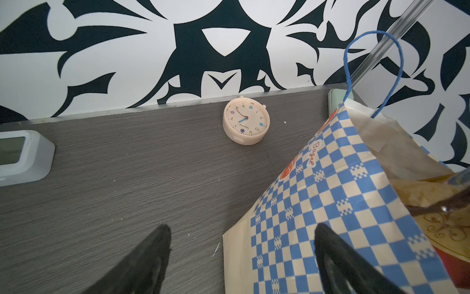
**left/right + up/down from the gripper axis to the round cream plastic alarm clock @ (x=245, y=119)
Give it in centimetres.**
Shift 1.8 cm to the right and 6.0 cm down.

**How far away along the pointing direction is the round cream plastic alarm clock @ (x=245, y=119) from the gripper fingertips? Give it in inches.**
Around 13.7 in forward.

